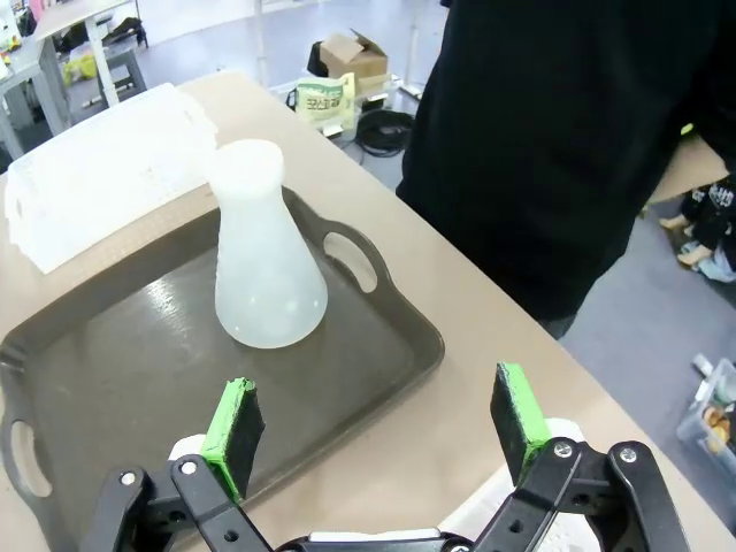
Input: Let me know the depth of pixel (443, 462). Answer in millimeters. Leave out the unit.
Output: 315
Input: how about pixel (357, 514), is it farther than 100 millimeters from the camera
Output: Yes.
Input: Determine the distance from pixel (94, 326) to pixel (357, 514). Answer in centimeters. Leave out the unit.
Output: 31.6
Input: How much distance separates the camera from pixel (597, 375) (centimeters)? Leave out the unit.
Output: 121.0
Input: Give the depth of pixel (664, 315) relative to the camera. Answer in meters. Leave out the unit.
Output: 1.361
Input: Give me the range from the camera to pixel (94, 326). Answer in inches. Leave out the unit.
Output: 14.5
